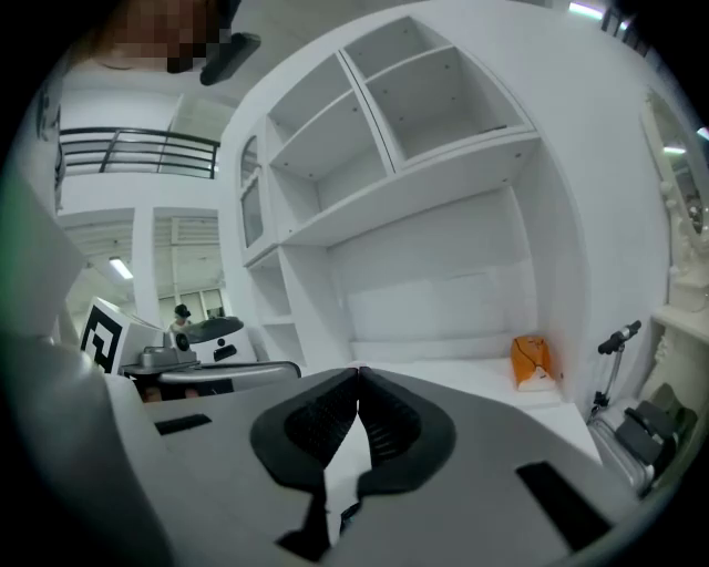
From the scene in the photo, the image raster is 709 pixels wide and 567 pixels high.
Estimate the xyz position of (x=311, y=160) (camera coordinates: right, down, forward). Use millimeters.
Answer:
(-219, -579, 650)

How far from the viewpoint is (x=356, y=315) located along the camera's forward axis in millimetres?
807

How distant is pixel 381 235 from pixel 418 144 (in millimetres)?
417

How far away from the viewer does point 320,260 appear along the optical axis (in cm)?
74.0

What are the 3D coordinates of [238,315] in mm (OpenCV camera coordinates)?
(-1247, 316, 1491)

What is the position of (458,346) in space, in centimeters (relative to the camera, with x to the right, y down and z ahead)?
(37.9, 23.6, 56.1)

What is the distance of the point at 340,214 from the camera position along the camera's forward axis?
0.50m

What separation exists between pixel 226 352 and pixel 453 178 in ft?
5.37

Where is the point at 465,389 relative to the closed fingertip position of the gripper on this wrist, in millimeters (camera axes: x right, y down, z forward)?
(316, 250, 278)

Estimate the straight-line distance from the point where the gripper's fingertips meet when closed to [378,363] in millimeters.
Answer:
677

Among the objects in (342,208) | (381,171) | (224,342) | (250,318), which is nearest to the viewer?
(342,208)

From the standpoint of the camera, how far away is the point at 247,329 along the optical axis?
4.555 ft

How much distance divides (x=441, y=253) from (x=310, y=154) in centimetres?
69.9

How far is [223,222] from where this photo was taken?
5.080 ft

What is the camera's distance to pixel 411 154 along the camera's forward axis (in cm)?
55.7

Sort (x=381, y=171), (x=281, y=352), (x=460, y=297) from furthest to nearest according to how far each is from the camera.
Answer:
(x=281, y=352), (x=381, y=171), (x=460, y=297)

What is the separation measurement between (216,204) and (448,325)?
285.6 cm

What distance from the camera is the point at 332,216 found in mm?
506

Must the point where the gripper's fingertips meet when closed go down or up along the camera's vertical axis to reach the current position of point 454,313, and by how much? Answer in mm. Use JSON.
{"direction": "down", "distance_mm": 57}

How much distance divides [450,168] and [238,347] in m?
1.64

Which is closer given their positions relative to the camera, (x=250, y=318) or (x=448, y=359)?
(x=448, y=359)

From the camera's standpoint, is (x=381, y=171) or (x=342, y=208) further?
(x=381, y=171)

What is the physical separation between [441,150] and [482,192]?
11.79 inches

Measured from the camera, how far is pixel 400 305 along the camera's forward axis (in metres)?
0.69

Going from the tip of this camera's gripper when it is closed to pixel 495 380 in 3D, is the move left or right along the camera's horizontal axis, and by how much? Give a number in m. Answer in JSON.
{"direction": "right", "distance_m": 0.406}

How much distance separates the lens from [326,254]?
0.78 meters

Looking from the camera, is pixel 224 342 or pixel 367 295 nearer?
pixel 367 295
